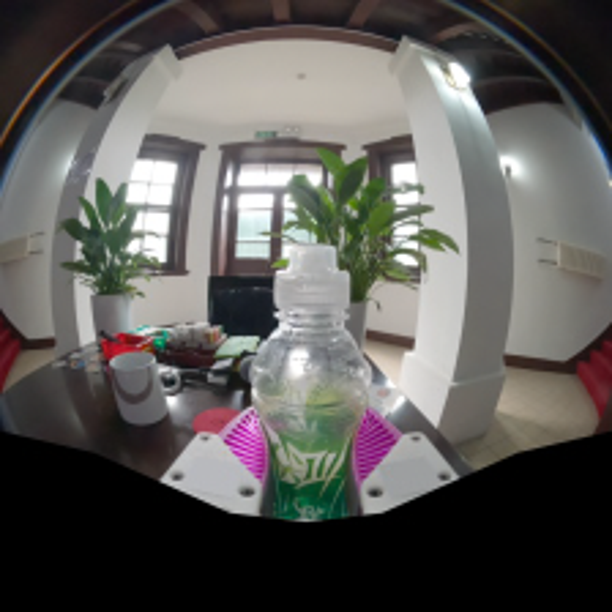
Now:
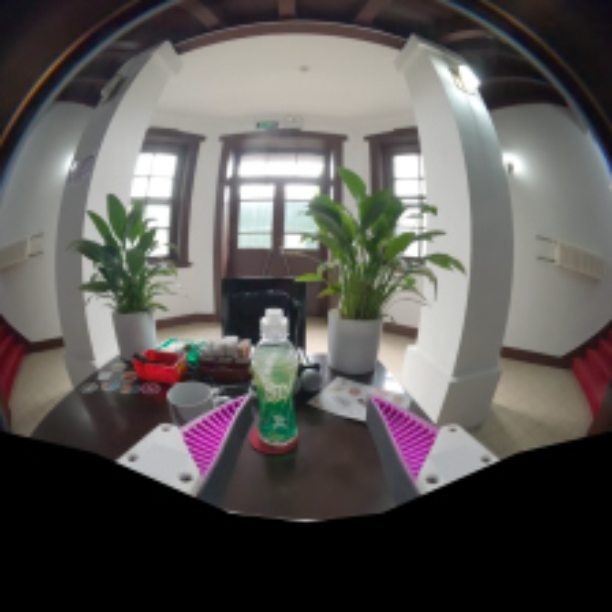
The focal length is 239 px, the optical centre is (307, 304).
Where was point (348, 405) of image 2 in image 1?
hidden
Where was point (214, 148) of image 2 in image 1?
[214, 157]
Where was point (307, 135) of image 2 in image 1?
[305, 144]
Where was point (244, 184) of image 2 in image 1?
[243, 193]
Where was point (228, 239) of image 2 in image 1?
[225, 247]
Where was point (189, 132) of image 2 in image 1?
[190, 140]
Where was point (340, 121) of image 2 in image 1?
[338, 131]
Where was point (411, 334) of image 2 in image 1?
[409, 344]
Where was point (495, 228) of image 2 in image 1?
[493, 221]
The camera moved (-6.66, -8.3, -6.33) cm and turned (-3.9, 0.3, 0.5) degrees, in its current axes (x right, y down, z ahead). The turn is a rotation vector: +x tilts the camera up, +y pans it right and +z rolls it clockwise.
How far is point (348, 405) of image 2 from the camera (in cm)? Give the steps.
In image 1: hidden, so can't triangulate
Depth ≈ 49.1 cm
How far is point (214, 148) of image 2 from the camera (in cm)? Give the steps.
In image 1: (214, 157)
Lens distortion: too large to triangulate
Depth ≈ 292.3 cm
